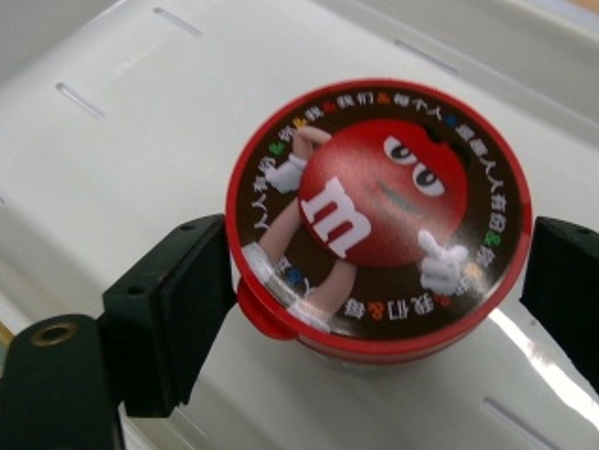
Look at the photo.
Q: Teleop here, how wide is the round red candy tub at column 377, row 221 so I can set the jaws? Use centimeters.
A: about 6.1 cm
Q: How far off is the round red candy tub at column 377, row 221 from whoever took this picture? Use centimeters.
A: about 8.2 cm
